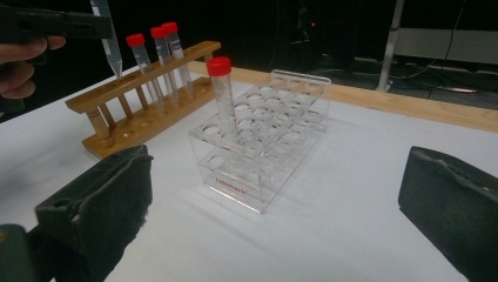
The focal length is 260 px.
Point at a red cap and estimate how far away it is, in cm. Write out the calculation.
Location: (219, 64)
Edge pixels: (207, 66), (230, 66)
Size in pixels = 230 - 207 = 23 px
Physical size: about 2.0 cm
Distance = focal length * physical size / size in pixels = 260 * 2.0 / 23 = 22.6 cm
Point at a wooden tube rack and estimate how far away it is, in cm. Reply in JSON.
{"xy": [121, 134], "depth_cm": 35.7}
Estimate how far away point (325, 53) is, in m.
2.121
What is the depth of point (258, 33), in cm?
152.6
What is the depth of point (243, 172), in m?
0.238
